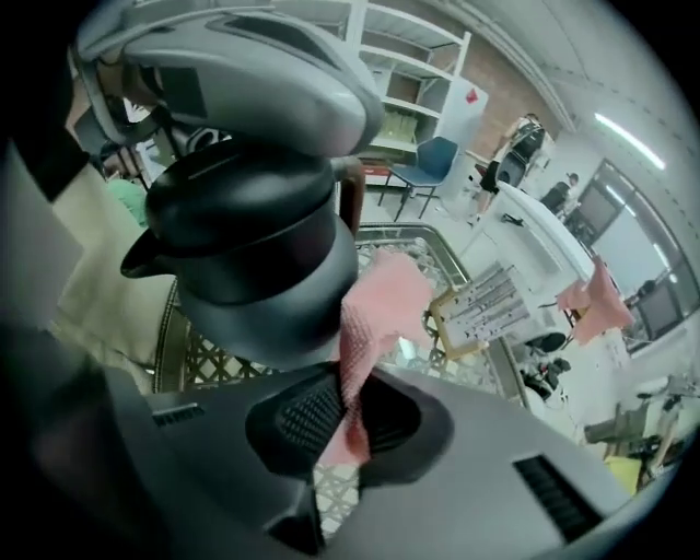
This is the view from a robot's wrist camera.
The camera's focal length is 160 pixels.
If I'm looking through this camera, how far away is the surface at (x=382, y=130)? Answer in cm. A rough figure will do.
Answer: 140cm
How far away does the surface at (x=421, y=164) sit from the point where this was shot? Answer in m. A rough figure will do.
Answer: 1.37m
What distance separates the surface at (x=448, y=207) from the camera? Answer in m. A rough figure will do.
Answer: 1.98m
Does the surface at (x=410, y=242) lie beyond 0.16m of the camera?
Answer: Yes
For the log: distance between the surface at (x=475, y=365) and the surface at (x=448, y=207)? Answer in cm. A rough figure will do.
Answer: 236cm
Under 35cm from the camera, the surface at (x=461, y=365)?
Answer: Yes
